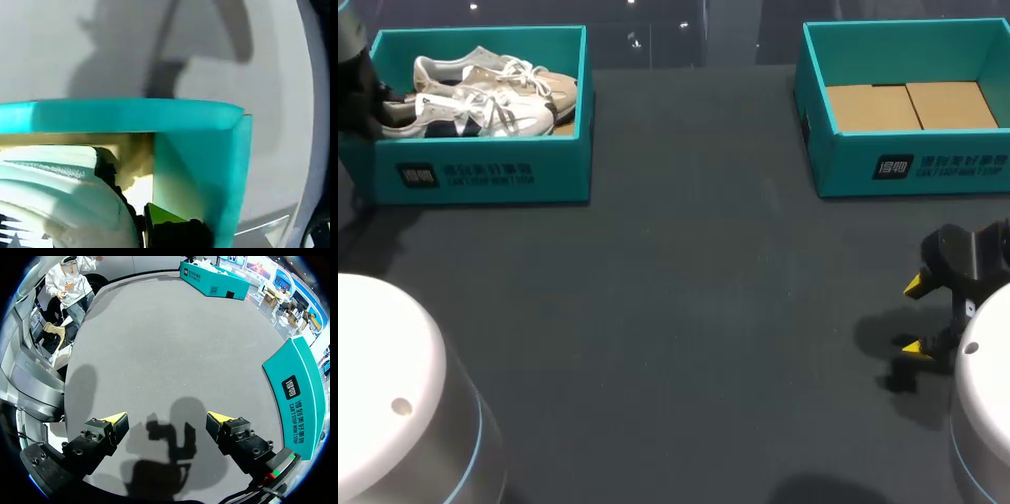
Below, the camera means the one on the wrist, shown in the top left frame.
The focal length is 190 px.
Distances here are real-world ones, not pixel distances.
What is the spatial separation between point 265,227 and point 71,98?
340 mm

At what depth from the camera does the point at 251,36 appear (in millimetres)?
218

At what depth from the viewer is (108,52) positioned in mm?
179

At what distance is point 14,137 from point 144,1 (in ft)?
0.675

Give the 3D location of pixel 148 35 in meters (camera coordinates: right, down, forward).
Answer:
(-0.015, -0.094, 0.187)

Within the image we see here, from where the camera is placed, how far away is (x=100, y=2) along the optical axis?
172 mm

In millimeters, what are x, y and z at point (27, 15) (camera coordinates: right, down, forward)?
(-152, -131, 152)

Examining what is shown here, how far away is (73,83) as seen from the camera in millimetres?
172

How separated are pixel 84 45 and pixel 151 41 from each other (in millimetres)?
70

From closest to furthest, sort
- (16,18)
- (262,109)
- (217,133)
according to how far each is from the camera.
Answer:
(217,133) < (16,18) < (262,109)

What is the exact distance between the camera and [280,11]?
23.3cm

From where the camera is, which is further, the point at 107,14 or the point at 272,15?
the point at 272,15

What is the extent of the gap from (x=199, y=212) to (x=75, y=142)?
0.138 meters

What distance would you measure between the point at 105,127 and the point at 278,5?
0.343m

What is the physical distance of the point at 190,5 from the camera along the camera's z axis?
0.643 feet

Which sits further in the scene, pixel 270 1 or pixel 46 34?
pixel 270 1

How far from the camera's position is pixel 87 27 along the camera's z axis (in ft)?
0.562

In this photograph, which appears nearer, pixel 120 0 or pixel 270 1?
pixel 120 0

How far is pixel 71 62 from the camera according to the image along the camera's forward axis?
0.170 m

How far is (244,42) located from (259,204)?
22.4 centimetres

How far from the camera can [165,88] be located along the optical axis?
0.639ft

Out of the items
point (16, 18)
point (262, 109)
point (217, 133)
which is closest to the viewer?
point (217, 133)

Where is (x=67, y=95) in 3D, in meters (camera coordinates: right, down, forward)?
(-0.096, -0.029, 0.172)
